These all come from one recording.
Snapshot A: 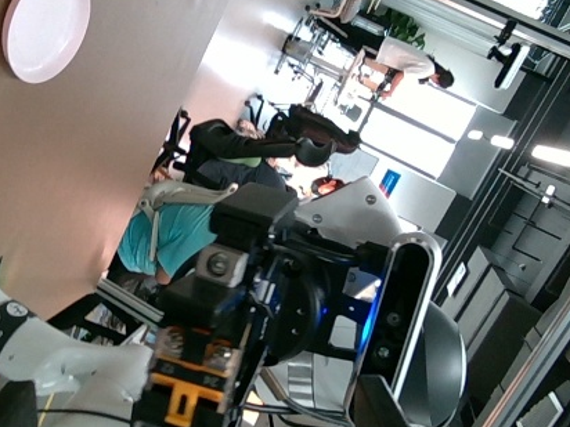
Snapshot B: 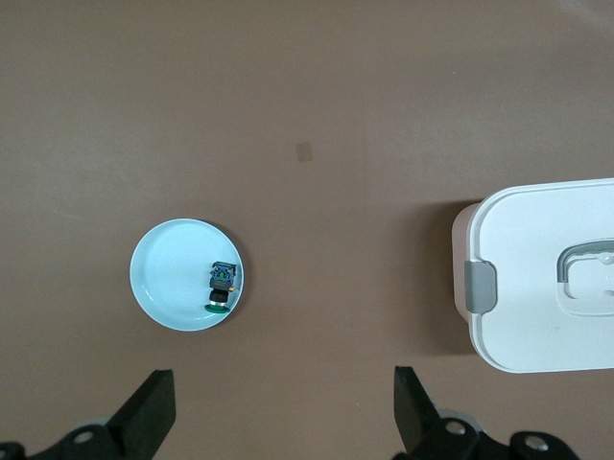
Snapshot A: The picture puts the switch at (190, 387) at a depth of 25.7 cm.
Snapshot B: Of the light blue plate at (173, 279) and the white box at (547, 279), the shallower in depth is the white box.
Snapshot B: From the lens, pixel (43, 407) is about 64.0 cm away.
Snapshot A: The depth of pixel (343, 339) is 32.4 cm.
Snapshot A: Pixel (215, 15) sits 146.0 cm from the camera.
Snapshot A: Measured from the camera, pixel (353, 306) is 32.0 cm away.
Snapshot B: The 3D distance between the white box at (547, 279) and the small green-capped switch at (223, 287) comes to 44.9 cm.
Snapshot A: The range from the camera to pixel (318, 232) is 33.3 cm.
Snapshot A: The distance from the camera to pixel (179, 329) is 26.3 cm.
